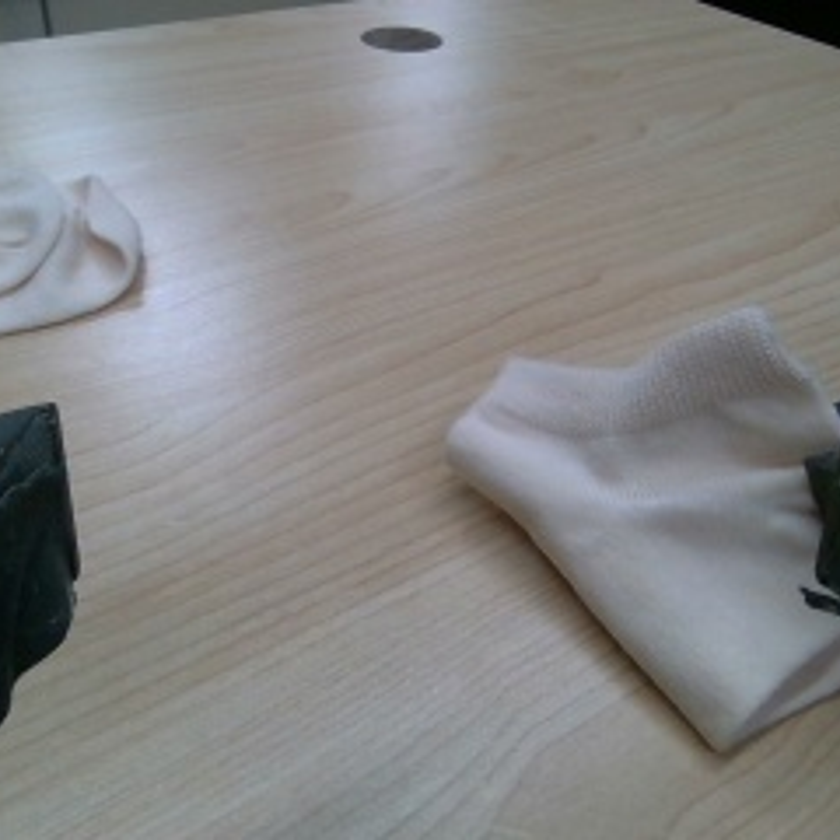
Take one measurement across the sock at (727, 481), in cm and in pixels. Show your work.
Physical span ≈ 6.1 cm
Edge pixels: (590, 608), (820, 397)
Span in pixels = √((820 - 590)² + (608 - 397)²) = 312 px
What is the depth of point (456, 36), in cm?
46.6
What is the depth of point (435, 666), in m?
0.155
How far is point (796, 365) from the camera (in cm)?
14.8
